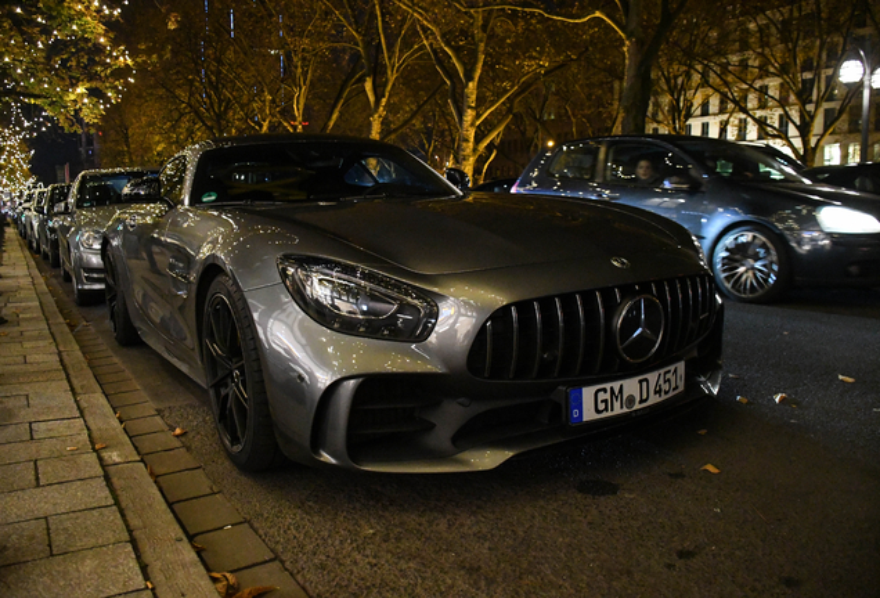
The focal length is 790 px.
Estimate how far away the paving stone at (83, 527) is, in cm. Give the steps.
Edges: (49, 536), (123, 523)
True span ~ 25.0 cm
Span in pixels = sqrt((123 - 49)**2 + (536 - 523)**2) = 75 px
Distance = focal length * true span / span in pixels = 790 * 25.0 / 75 = 263.3 cm
